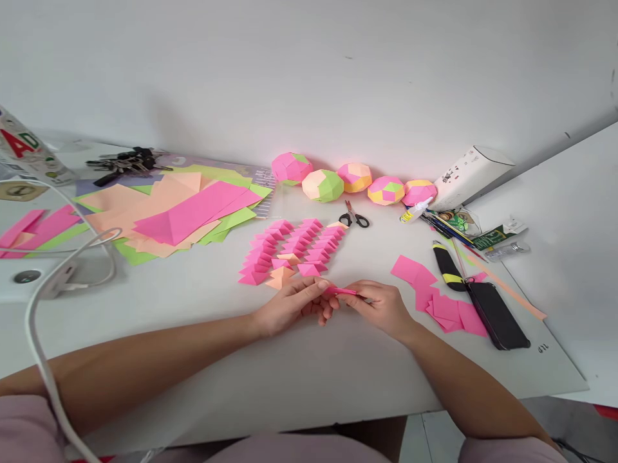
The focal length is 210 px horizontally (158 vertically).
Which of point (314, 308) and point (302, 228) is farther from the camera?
point (302, 228)

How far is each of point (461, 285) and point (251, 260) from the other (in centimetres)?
41.4

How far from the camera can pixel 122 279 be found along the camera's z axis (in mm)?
332

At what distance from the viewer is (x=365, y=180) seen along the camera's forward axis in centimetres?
47.1

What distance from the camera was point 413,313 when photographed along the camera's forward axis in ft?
1.111

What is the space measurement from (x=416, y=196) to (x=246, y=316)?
492 mm

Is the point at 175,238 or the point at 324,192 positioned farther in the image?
the point at 324,192

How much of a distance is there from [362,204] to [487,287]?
367 mm

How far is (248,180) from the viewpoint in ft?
1.647

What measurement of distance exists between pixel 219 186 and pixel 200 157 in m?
0.143

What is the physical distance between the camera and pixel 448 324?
0.330 metres

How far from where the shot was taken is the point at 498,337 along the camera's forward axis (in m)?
0.314

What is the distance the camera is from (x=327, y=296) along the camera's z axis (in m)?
0.301

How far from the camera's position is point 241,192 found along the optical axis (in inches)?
18.51

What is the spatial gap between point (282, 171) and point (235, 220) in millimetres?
175

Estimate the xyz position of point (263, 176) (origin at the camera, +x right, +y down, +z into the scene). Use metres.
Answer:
(-0.106, -0.180, 0.528)

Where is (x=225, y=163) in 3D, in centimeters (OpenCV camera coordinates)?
(-19.7, -21.9, 53.6)

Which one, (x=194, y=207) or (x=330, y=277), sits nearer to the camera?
(x=330, y=277)

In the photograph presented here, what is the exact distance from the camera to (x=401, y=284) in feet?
1.233

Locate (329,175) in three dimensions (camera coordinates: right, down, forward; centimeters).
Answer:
(4.4, -15.4, 42.8)

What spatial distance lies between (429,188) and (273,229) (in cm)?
40.2
